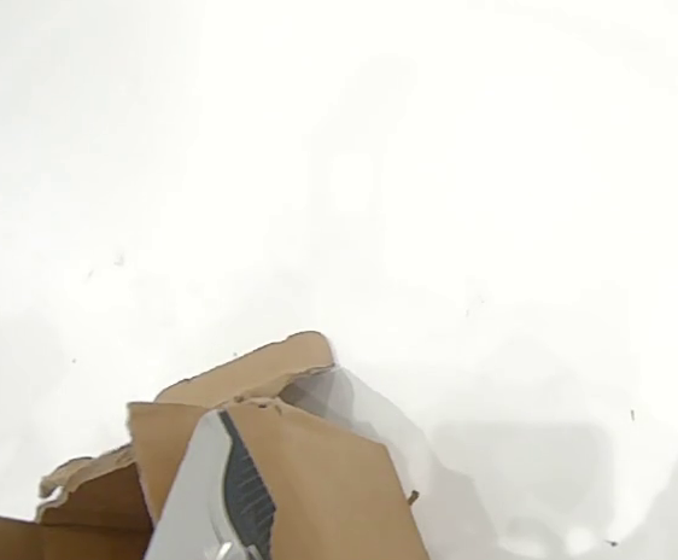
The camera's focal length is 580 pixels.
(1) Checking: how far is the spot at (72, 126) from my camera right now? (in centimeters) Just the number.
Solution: 36.5
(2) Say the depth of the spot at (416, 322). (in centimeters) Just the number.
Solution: 24.0
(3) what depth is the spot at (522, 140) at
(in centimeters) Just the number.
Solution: 25.9
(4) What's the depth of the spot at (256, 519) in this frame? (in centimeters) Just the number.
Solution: 10.3
